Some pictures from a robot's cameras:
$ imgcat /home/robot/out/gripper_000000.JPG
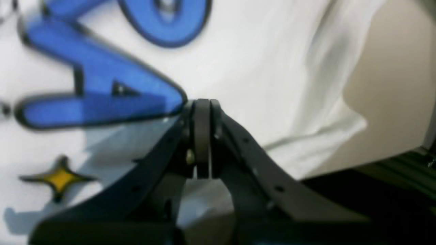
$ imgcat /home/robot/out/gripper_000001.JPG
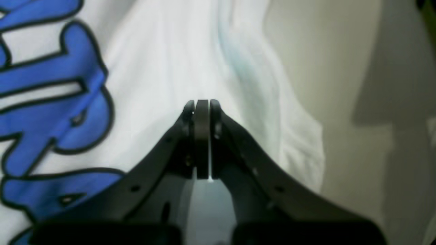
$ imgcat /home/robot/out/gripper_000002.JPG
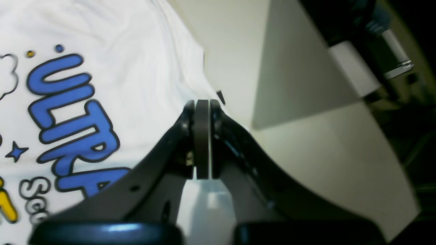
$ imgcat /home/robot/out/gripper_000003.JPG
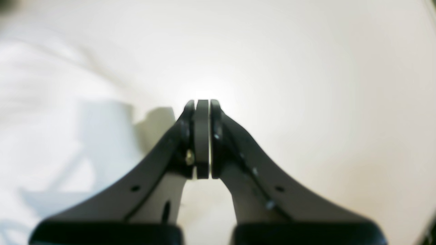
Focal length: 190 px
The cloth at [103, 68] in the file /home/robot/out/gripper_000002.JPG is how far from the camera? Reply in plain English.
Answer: It's 22.8 cm away.
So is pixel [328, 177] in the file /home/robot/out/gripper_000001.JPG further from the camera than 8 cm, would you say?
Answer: yes
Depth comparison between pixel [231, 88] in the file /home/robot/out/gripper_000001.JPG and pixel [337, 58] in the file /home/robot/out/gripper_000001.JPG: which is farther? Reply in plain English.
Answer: Pixel [337, 58] in the file /home/robot/out/gripper_000001.JPG is deeper.
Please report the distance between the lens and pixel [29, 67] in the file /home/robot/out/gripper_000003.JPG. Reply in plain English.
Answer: The camera is 16.0 cm from pixel [29, 67] in the file /home/robot/out/gripper_000003.JPG.
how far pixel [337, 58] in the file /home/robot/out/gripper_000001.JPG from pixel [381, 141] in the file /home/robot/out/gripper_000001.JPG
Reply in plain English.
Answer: About 8.9 cm, straight-line.
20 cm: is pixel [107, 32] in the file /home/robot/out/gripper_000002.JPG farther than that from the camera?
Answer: yes
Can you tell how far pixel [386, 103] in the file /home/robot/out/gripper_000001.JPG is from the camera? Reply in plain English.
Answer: Maybe 17.8 cm.
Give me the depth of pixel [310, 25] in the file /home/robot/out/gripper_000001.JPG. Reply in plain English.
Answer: It's 16.0 cm away.
